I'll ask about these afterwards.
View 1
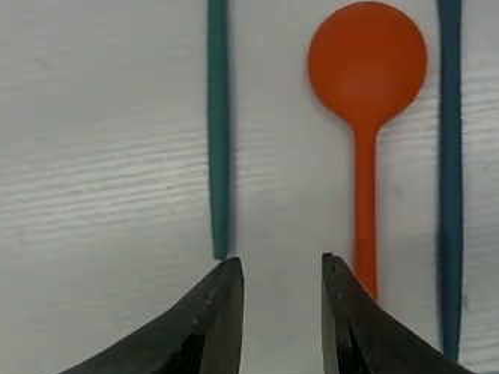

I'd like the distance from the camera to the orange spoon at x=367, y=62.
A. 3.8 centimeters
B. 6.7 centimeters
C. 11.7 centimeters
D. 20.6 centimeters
D.
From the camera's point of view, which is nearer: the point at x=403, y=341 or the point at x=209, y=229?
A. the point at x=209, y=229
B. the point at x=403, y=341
B.
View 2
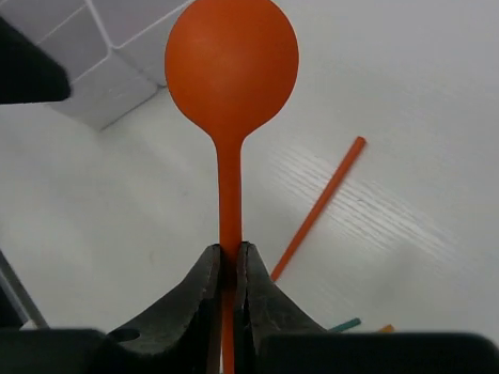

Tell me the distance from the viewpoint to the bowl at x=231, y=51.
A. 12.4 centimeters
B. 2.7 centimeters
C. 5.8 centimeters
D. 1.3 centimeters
A.
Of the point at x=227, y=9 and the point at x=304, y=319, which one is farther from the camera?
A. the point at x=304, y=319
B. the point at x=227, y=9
B.
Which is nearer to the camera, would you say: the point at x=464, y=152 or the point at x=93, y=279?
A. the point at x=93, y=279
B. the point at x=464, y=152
B.
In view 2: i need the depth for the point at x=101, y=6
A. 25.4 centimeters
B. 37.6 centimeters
B.
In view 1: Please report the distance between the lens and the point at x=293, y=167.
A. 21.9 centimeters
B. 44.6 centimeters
A.
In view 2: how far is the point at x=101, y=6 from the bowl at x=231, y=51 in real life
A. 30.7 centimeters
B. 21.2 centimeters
A.
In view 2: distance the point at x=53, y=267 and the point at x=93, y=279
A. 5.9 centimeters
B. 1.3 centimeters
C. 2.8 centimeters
A.
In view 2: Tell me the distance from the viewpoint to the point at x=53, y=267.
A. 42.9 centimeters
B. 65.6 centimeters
A.
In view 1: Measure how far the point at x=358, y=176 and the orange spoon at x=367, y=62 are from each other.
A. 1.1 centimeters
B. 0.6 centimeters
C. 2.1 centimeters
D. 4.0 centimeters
D.
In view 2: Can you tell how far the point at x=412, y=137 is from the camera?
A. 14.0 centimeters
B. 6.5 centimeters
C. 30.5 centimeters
C.
